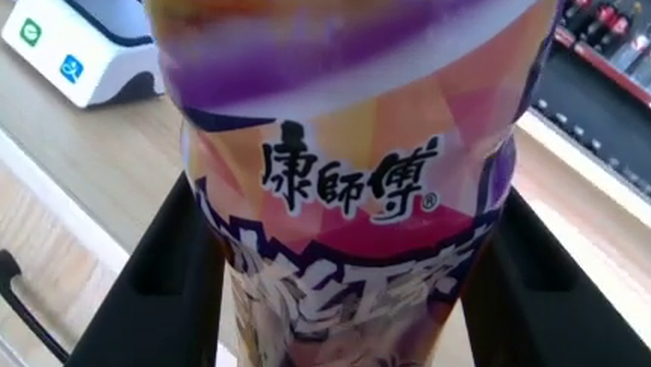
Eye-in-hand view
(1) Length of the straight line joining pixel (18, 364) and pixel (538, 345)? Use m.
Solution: 0.368
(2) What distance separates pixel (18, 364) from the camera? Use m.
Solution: 0.332
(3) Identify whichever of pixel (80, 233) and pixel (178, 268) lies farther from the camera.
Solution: pixel (80, 233)
